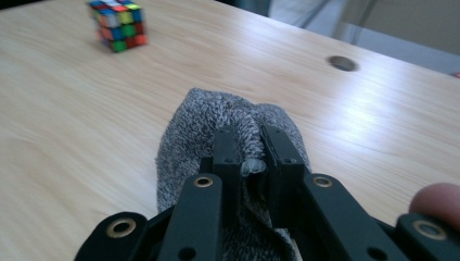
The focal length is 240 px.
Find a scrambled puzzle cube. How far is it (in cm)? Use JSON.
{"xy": [115, 13], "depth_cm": 32.3}
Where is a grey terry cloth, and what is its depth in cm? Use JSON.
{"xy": [251, 240], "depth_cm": 10.0}
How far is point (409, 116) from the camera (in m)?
0.302
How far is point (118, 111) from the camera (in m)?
0.268
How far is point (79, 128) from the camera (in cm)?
24.6
